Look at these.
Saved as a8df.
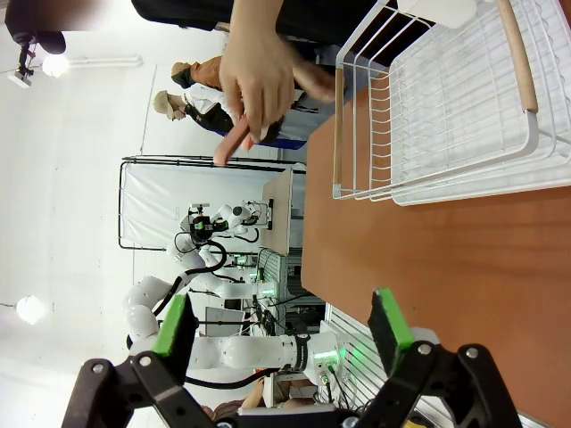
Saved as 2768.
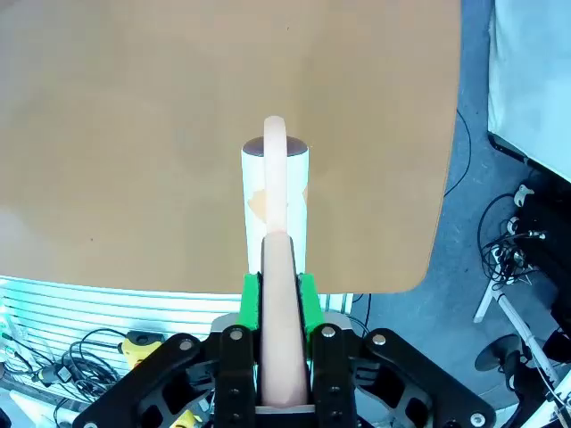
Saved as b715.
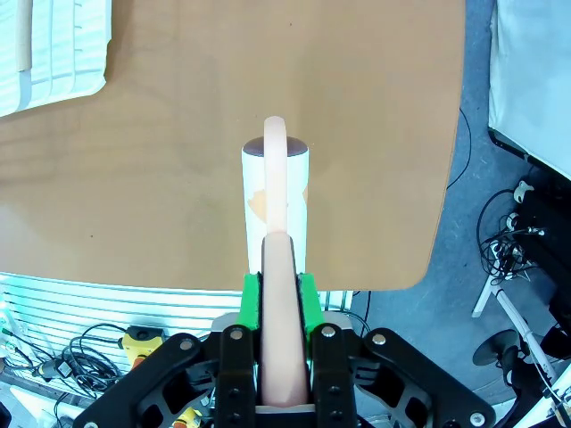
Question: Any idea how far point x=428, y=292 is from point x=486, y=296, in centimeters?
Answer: 39.1 centimetres

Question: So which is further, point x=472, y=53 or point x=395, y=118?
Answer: point x=472, y=53

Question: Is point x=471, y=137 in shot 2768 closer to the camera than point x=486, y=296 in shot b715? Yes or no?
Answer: yes

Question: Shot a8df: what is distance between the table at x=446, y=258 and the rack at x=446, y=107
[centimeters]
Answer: 25.7 centimetres

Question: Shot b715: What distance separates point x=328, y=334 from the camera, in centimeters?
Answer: 11.9 centimetres

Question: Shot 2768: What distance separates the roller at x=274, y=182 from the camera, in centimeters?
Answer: 19.0 centimetres

